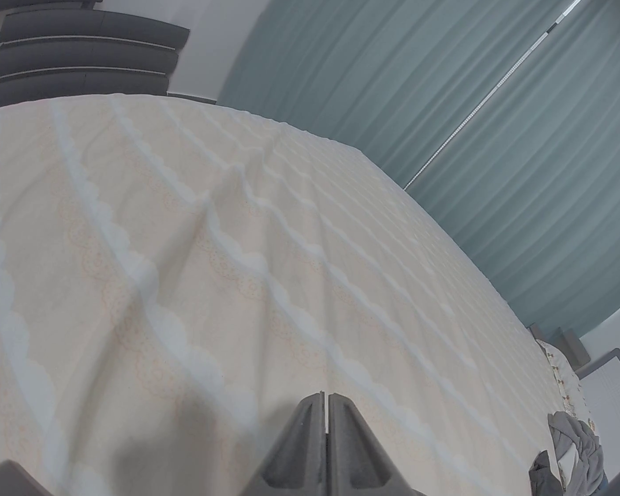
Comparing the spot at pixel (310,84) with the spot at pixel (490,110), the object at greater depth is the spot at pixel (310,84).
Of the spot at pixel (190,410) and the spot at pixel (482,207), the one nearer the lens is the spot at pixel (190,410).
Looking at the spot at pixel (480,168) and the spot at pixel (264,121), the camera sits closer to the spot at pixel (264,121).
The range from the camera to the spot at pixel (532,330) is one hundred nine centimetres.
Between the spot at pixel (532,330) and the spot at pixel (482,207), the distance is ninety-six centimetres.
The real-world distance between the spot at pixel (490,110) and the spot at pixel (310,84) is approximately one hundred ten centimetres.
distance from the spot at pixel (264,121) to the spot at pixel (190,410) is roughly fifty-seven centimetres
